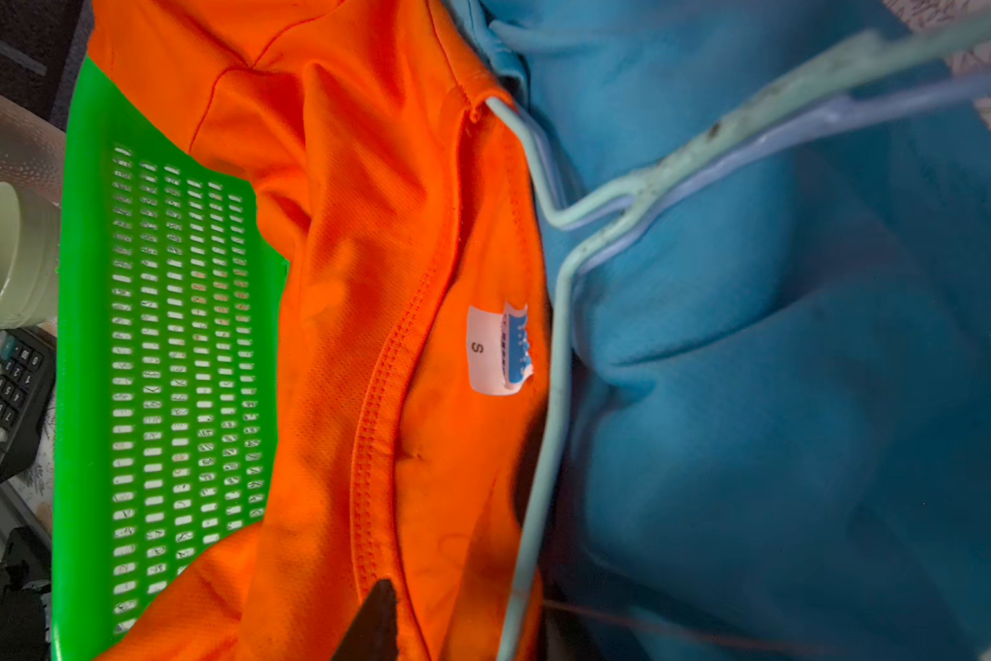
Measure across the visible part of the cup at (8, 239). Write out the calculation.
Actual size: about 12.3 cm
Opposite edges: (5, 328), (10, 183)
Size in the image = sqrt((10 - 5)^2 + (328 - 183)^2) = 145 px
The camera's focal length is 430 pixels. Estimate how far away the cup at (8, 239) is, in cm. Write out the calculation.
Depth = focal length * actual size / size in the image = 430 * 12.3 / 145 = 36.5 cm
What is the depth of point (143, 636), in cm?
17.3
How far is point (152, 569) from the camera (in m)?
0.201
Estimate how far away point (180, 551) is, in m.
0.212
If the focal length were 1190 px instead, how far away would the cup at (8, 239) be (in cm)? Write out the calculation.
Depth = focal length * actual size / size in the image = 1190 * 12.3 / 145 = 100.9 cm
